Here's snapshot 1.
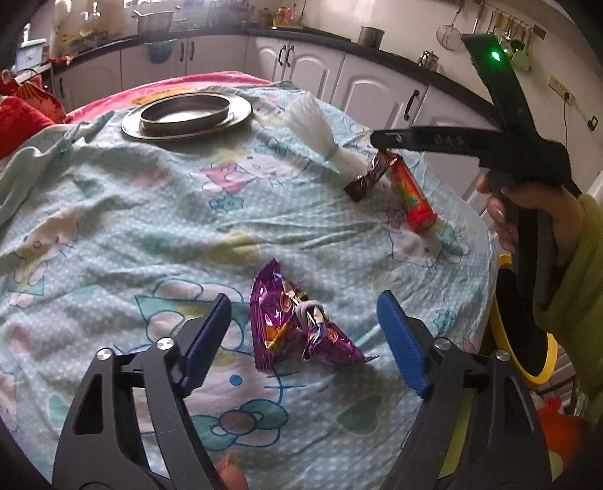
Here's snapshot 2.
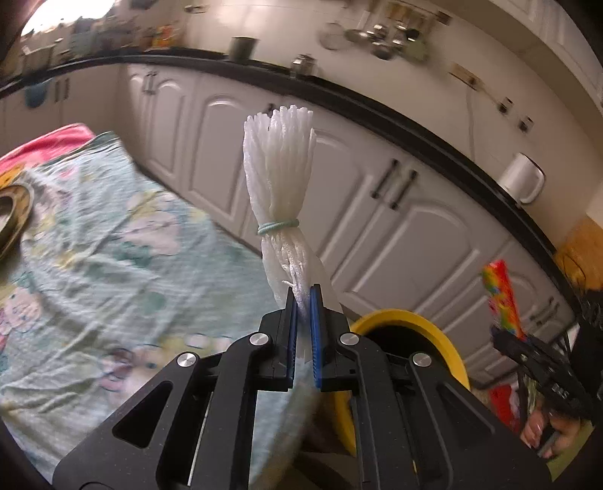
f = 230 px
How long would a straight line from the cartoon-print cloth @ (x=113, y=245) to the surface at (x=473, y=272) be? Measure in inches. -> around 33.2in
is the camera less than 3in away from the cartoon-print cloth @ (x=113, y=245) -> no
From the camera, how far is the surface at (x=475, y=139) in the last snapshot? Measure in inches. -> around 31.0in
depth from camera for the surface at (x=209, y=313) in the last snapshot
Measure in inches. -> around 7.8in
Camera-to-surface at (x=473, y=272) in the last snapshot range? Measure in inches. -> around 22.5in
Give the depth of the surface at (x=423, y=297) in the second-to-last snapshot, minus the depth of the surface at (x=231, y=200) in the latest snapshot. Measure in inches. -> -27.9in
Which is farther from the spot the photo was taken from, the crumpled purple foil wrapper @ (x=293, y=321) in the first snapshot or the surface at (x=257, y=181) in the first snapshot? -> the surface at (x=257, y=181) in the first snapshot
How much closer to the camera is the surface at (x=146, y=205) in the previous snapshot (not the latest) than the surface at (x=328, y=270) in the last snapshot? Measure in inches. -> 25.9in
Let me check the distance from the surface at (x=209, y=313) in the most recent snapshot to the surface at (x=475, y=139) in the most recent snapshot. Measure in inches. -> around 47.6in
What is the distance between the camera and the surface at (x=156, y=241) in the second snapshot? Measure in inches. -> around 8.9in
